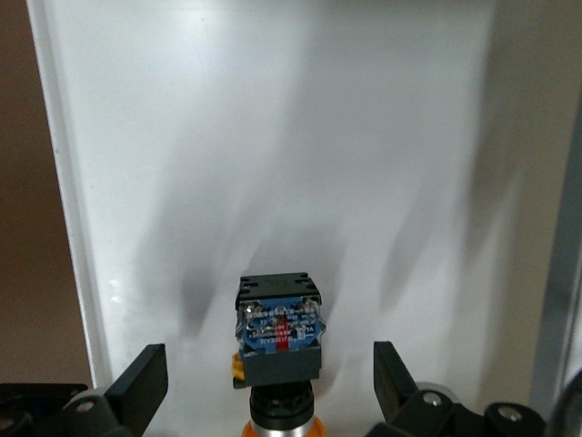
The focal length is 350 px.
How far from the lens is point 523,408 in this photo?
97 mm

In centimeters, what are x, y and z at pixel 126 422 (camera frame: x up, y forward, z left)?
(-6.6, 11.4, 5.4)

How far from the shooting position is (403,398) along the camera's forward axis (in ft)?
0.368

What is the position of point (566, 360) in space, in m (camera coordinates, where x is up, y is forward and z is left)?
(-0.097, 0.239, -0.188)

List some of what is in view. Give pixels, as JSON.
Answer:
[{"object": "button", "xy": [276, 342]}]

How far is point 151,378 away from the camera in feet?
0.436

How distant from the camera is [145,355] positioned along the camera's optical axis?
0.442ft

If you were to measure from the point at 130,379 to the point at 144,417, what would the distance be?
1.6 centimetres

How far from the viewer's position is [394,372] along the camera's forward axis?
122mm

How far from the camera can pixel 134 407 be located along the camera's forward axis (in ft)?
0.389

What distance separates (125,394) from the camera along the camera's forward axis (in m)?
0.114

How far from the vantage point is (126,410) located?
114 mm

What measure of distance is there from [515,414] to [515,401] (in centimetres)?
15.4
